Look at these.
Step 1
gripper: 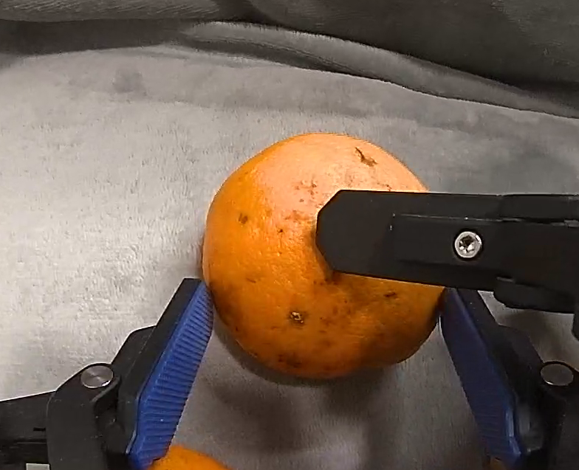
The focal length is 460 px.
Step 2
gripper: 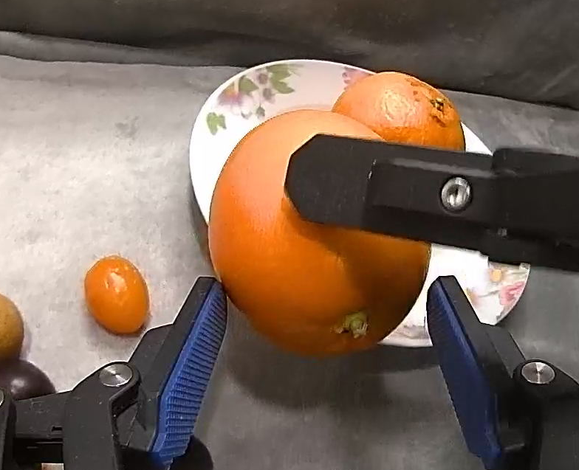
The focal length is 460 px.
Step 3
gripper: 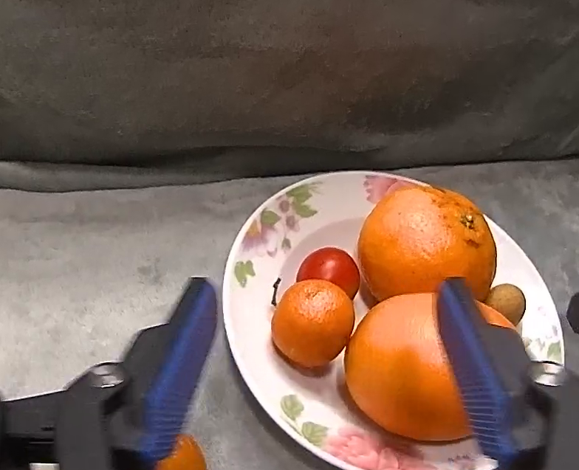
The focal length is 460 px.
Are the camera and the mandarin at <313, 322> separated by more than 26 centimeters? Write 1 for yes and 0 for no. 0
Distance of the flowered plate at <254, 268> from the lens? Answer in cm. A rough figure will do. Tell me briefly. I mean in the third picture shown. The flowered plate at <254, 268> is at a depth of 21 centimeters.
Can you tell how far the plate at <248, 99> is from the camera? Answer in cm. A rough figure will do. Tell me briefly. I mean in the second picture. In camera coordinates, the plate at <248, 99> has a depth of 22 centimeters.
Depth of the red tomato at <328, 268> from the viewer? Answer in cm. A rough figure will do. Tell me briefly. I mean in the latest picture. From where the picture was taken, the red tomato at <328, 268> is about 21 centimeters away.
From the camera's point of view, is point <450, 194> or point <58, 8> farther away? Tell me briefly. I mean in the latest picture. When point <58, 8> and point <450, 194> are compared by camera distance, the farther is point <450, 194>.
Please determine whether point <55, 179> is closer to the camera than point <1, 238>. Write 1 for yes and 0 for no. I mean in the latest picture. 0
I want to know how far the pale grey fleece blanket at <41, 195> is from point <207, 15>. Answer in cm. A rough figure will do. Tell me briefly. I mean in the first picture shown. The distance from the pale grey fleece blanket at <41, 195> to point <207, 15> is 11 centimeters.
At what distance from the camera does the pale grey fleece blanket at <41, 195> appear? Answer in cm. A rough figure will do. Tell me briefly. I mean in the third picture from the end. The pale grey fleece blanket at <41, 195> has a depth from the camera of 15 centimeters.
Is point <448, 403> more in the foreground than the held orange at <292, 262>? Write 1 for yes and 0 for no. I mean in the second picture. 0
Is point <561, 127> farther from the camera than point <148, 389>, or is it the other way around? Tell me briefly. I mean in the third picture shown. From the camera's viewpoint, the farther of point <561, 127> and point <148, 389> is point <561, 127>.
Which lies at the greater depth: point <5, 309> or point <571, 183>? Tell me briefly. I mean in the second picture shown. From the camera's viewpoint, the farther of point <5, 309> and point <571, 183> is point <5, 309>.
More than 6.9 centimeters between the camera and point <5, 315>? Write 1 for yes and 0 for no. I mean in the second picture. 1
